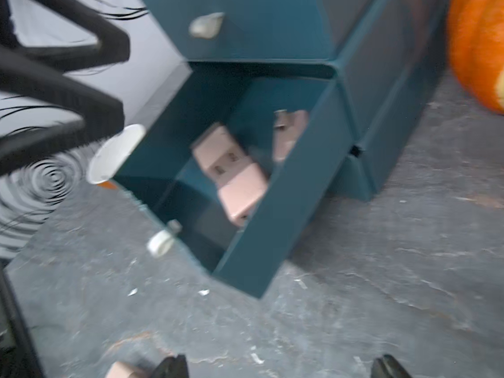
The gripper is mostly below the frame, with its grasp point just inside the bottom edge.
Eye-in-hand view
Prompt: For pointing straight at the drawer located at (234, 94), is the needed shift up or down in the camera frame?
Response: up

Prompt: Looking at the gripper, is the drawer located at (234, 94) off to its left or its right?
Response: left

